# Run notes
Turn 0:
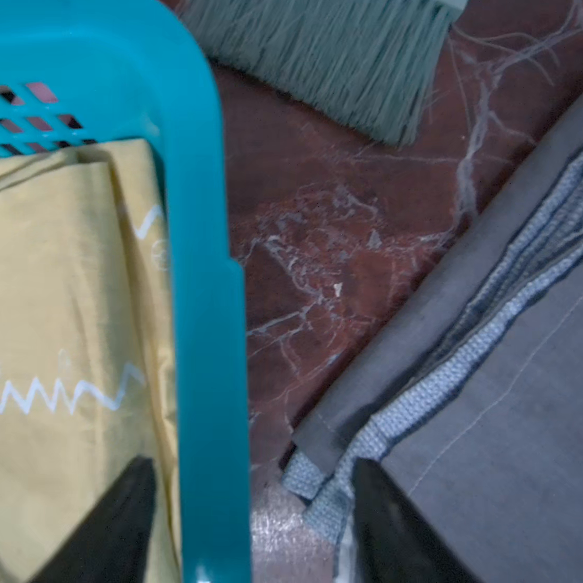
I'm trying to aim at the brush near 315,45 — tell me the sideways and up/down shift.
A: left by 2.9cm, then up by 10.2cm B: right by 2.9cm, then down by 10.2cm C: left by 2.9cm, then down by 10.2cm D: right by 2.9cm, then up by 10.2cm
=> D
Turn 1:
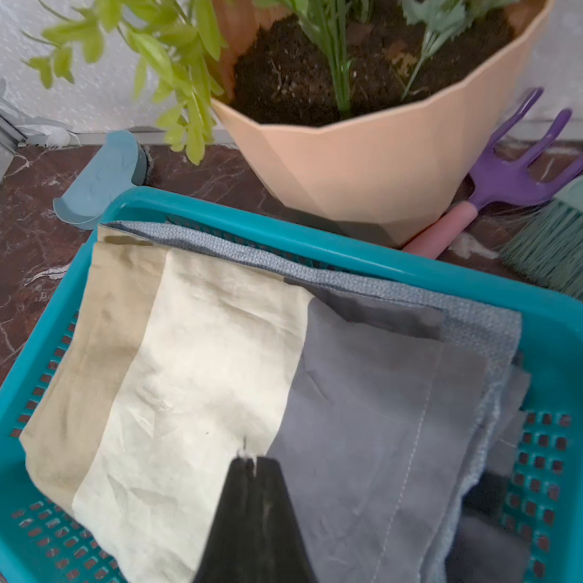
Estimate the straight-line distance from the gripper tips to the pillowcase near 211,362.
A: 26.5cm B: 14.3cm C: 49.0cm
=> B
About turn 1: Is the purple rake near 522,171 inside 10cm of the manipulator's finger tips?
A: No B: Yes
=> A
